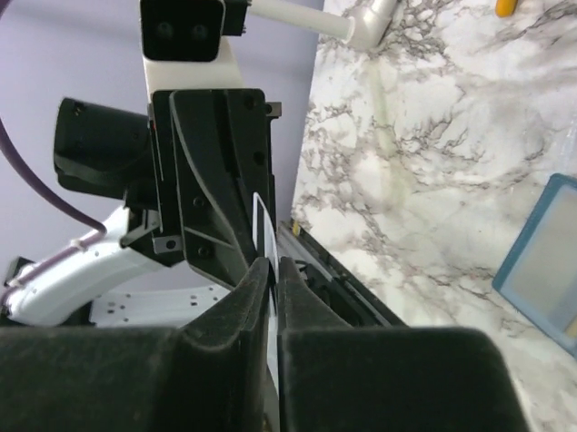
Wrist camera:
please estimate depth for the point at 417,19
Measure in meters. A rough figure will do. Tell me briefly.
From the viewpoint of this photo, the point at 417,19 is 0.41 m away.
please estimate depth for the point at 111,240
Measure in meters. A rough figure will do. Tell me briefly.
From the viewpoint of this photo, the point at 111,240 is 0.34 m away.
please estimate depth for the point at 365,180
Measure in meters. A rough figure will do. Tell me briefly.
From the viewpoint of this photo, the point at 365,180 is 0.49 m away.
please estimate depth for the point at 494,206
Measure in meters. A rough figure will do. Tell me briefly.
From the viewpoint of this photo, the point at 494,206 is 0.30 m away.
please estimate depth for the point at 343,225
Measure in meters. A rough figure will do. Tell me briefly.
From the viewpoint of this photo, the point at 343,225 is 0.55 m away.
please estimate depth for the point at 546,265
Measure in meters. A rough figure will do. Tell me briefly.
From the viewpoint of this photo, the point at 546,265 is 0.25 m away.
